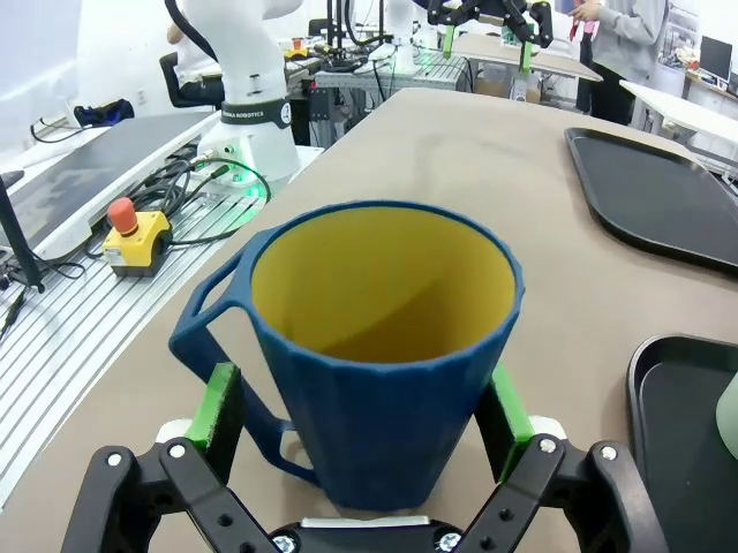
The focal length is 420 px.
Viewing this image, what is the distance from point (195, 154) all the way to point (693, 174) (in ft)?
3.040

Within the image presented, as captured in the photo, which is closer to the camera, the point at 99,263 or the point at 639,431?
the point at 639,431

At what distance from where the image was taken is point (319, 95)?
1.696 m

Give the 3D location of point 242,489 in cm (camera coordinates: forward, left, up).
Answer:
(17.6, 6.1, -9.6)

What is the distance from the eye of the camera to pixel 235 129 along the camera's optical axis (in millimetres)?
653

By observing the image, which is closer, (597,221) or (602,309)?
(602,309)

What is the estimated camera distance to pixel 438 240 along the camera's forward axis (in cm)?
13.0

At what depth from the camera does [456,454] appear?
0.629 ft

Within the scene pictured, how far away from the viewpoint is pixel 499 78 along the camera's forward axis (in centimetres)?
287.6

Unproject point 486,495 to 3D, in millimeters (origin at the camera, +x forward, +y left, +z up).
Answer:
(174, -54, -98)

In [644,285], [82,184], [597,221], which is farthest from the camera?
[82,184]

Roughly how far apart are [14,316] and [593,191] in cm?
77.9

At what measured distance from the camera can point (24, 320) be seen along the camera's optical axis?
446 millimetres

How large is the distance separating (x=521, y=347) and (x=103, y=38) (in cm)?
305.1

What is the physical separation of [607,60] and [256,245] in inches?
81.91

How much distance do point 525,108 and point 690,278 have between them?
505mm

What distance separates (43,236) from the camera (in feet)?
1.658

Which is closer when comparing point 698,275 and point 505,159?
point 698,275

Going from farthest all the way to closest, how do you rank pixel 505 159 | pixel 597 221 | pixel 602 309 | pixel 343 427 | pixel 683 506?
pixel 505 159 > pixel 597 221 > pixel 602 309 > pixel 683 506 > pixel 343 427

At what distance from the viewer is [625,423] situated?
19.9 cm

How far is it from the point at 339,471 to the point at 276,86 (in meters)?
0.655

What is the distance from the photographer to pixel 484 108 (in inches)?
26.15

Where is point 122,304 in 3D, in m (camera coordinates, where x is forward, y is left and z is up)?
(0.480, 0.324, -0.024)
